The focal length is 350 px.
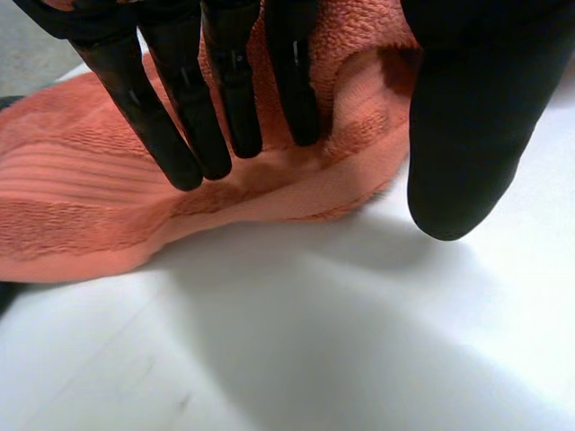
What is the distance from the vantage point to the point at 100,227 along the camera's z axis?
6.87 inches

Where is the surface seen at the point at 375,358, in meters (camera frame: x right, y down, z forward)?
(0.031, 0.050, 0.125)

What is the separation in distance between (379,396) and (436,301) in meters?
0.04

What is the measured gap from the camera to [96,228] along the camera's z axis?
0.572 feet

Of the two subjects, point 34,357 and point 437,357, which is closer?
point 437,357

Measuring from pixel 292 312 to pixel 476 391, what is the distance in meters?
0.07

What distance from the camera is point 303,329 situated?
0.14m

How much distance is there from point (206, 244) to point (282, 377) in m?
0.07

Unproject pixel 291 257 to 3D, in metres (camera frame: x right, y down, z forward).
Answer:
(0.001, 0.017, 0.157)

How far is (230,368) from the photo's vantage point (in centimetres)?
13.4

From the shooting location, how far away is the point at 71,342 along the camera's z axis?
15.1cm

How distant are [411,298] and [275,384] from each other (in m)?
0.06

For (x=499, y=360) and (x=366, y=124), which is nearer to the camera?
(x=499, y=360)

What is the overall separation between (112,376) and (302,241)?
0.10 m

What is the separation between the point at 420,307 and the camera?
5.18 inches

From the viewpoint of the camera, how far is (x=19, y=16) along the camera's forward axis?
19.58 inches

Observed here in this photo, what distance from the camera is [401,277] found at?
5.55 inches

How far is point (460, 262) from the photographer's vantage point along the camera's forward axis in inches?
5.39

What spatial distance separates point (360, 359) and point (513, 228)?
8.1 cm

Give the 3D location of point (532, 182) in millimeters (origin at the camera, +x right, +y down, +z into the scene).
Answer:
(105, -15, 150)

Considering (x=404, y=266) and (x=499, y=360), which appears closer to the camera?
(x=499, y=360)
